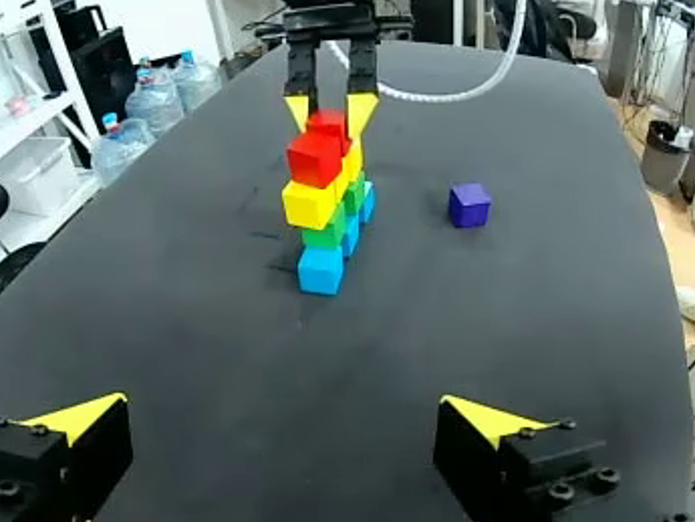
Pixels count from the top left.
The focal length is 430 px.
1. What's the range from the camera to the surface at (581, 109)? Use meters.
approx. 0.587 meters
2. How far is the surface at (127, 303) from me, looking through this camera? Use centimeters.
approx. 36.0 centimeters
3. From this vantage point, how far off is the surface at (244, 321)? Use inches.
approx. 13.5 inches
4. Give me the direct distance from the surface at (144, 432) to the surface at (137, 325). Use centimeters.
approx. 10.7 centimeters
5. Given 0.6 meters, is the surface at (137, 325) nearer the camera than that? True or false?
true
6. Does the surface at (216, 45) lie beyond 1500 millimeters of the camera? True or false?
true
